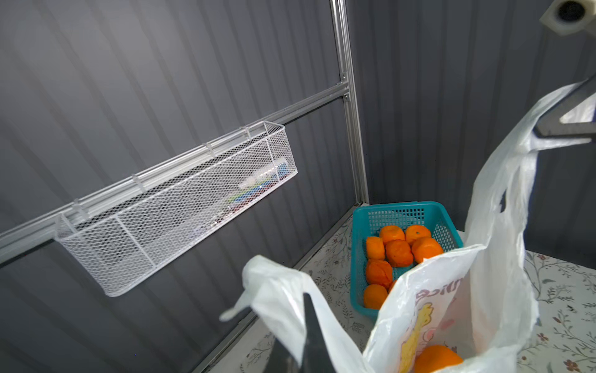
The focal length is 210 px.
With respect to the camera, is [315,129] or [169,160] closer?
[169,160]

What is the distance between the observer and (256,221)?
0.604 m

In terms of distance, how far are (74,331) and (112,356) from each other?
3.90 inches

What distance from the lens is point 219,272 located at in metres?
0.557

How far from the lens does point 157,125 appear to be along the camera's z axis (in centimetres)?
40.2

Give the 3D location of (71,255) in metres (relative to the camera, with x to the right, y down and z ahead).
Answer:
(-0.396, 0.114, 0.364)

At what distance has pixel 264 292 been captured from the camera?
0.282ft

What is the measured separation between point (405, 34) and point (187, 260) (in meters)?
0.776

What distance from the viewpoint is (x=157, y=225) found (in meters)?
0.350

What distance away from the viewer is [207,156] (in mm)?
451

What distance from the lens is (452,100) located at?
1.796 ft

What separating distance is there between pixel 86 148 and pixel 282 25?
49.5 cm

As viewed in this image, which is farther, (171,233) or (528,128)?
(171,233)

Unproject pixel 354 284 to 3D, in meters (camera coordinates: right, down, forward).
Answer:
(0.135, 0.216, 0.490)

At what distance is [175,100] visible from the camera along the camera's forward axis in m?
0.414

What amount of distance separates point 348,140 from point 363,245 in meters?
0.377

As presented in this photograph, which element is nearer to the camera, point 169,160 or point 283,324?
point 283,324
